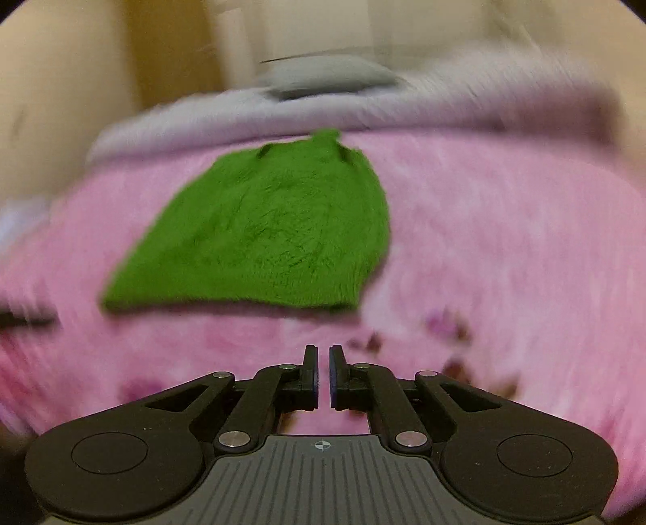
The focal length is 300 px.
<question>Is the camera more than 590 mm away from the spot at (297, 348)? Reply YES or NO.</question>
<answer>NO.</answer>
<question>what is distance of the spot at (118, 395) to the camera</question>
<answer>Approximately 222 mm.</answer>
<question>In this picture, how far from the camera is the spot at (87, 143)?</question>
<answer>Approximately 1392 mm.</answer>
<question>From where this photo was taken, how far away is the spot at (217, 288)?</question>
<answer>Approximately 316 mm.</answer>
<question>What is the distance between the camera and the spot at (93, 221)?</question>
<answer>Approximately 570 mm.</answer>
